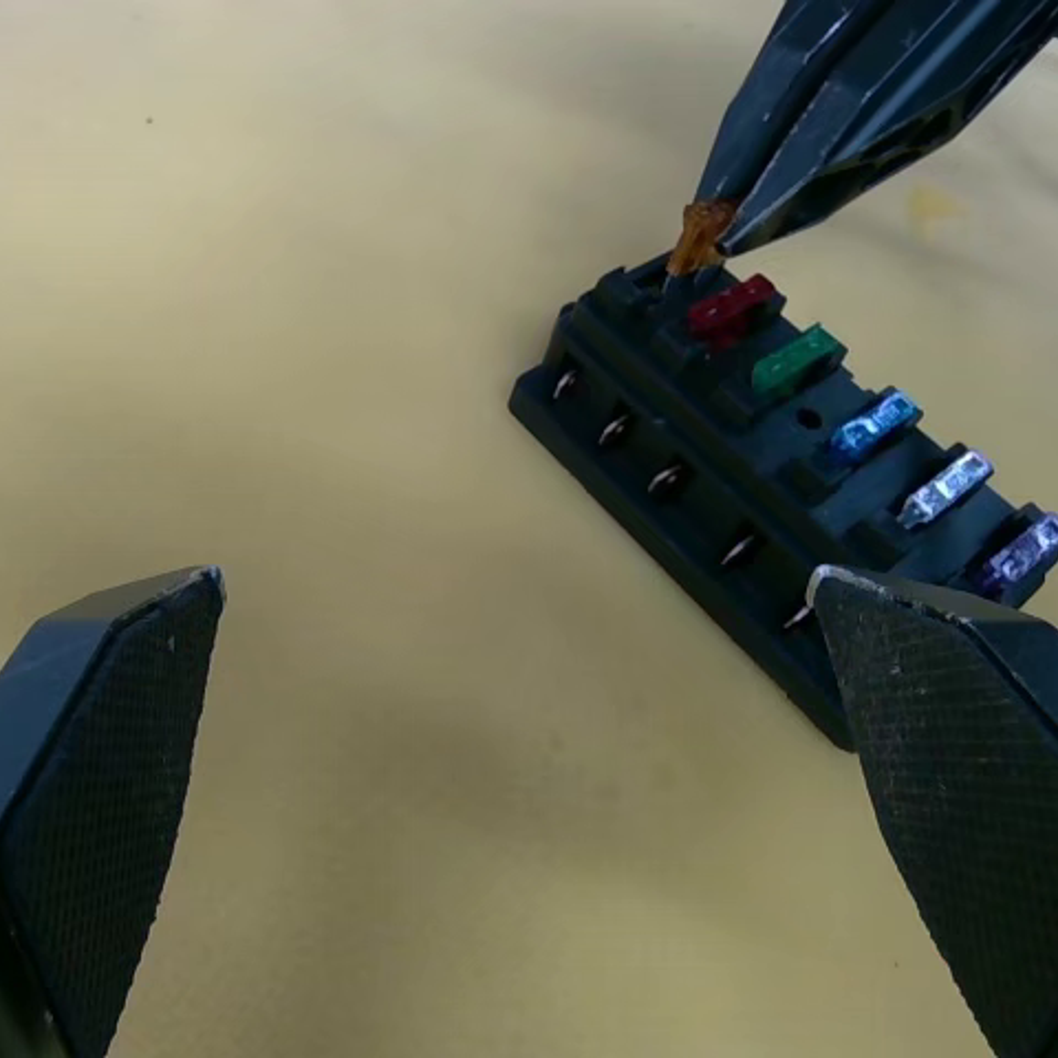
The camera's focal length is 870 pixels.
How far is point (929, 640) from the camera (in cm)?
7.9
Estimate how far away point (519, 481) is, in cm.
16.1
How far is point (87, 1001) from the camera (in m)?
0.066
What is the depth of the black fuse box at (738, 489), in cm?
14.6
